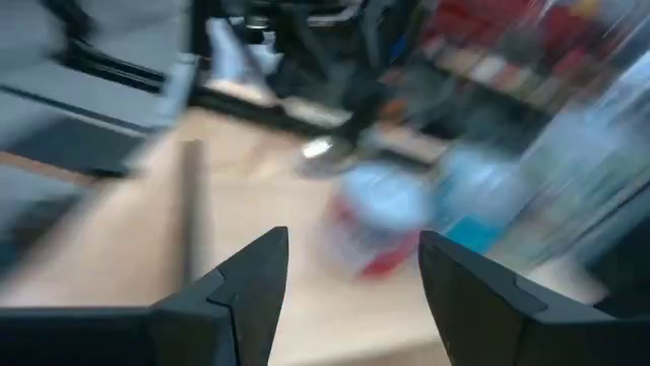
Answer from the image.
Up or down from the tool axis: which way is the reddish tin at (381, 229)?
down

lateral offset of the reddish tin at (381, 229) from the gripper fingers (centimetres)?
right 3.0 cm

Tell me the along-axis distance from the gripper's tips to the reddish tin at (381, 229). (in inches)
4.9 in

